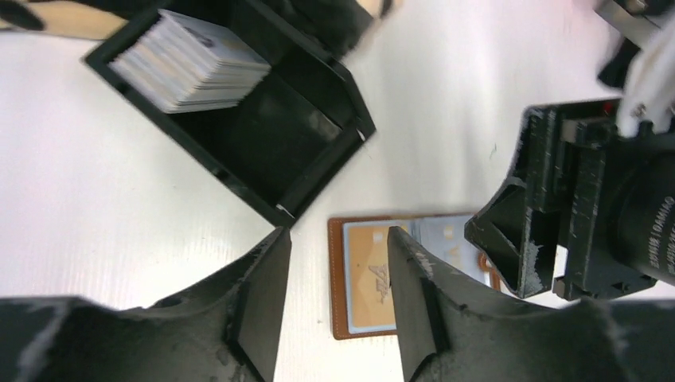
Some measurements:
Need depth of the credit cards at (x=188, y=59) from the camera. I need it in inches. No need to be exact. 9 in
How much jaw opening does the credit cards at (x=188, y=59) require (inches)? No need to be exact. 3 in
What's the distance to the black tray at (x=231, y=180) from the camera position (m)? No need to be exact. 0.23 m
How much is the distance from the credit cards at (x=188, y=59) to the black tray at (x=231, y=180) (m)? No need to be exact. 0.09 m
